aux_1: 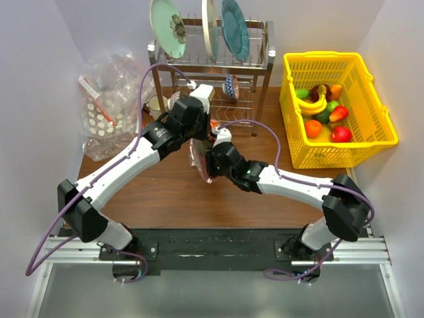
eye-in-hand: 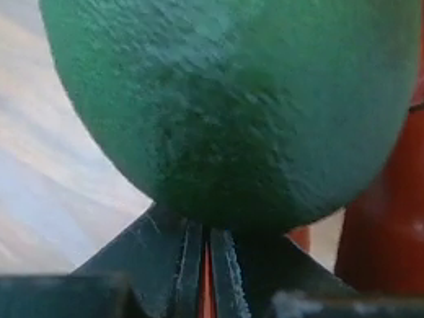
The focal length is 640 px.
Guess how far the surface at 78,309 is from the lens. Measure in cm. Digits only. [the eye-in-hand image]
3.4
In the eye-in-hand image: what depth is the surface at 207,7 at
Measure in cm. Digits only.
8.0
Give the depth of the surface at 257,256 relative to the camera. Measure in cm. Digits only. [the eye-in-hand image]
9.0
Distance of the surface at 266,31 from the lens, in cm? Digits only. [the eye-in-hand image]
8.0
